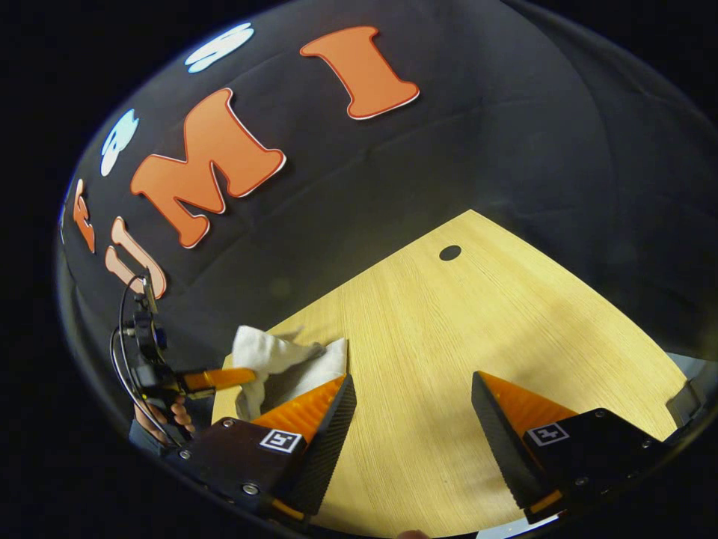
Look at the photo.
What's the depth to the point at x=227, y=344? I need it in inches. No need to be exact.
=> ~31 inches.
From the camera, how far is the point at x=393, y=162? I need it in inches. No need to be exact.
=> ~19 inches.
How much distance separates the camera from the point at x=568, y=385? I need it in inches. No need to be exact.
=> ~7 inches.
